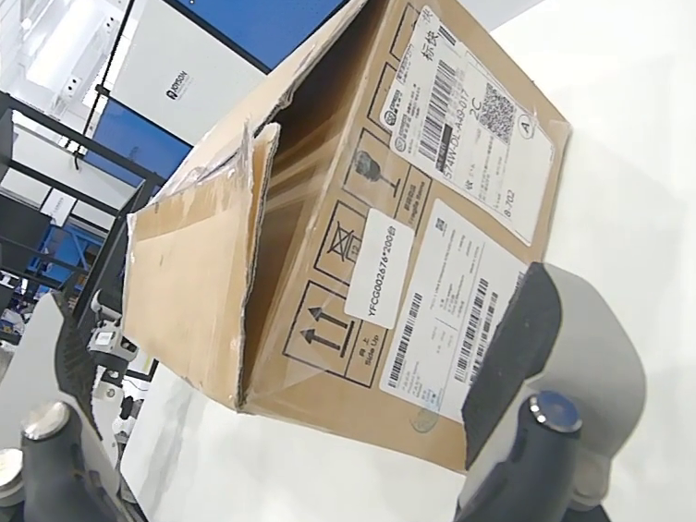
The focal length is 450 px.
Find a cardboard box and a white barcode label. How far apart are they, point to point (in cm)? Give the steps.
Cardboard box: at (319, 273), depth ≈ 19.5 cm
White barcode label: at (463, 276), depth ≈ 24.2 cm
Offset in the image plane ≈ 8.0 cm
Depth offset = 24.2 - 19.5 = 4.7 cm
Total distance = √(offset in the image plane² + depth offset²) = √(8.0² + 4.7²) = 9.3 cm
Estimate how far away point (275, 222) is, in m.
0.22
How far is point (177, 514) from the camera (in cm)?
53.8
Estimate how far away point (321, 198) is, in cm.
19.8
